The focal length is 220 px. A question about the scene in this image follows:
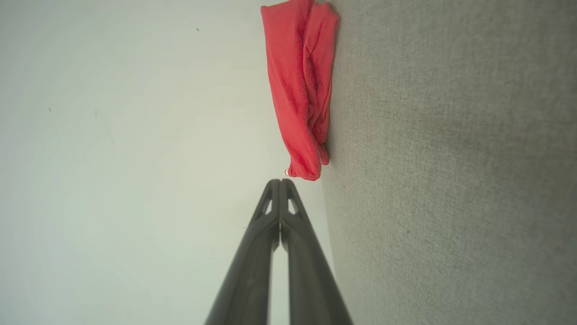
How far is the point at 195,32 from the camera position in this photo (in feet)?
1.561

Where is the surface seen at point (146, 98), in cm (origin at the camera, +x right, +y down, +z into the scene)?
(-32.9, -14.7, 51.6)

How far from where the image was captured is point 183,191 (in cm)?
62.0

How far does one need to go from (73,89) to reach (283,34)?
0.530 m

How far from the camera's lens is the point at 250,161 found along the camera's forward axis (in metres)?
0.617

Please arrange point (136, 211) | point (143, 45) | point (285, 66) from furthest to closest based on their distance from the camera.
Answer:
point (136, 211), point (143, 45), point (285, 66)

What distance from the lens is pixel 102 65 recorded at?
47.3 cm

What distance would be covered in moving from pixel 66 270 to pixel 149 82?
0.649 m

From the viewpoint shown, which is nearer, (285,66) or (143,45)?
(285,66)

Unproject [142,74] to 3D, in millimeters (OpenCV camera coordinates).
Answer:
(-327, -195, 494)

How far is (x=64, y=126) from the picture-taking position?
1.663 feet

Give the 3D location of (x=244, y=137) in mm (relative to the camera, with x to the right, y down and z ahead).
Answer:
(-114, -63, 588)

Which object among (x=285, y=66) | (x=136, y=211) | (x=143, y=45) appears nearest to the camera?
(x=285, y=66)

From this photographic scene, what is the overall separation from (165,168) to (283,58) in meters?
0.480

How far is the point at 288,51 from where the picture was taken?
9.90 inches

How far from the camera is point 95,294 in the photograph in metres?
0.694

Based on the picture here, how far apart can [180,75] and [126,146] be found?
22.9 centimetres

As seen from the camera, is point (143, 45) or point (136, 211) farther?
point (136, 211)

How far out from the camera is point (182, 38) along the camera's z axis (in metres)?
0.476

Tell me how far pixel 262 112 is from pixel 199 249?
473 mm

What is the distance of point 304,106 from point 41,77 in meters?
0.607

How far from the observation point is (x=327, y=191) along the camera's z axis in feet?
1.288
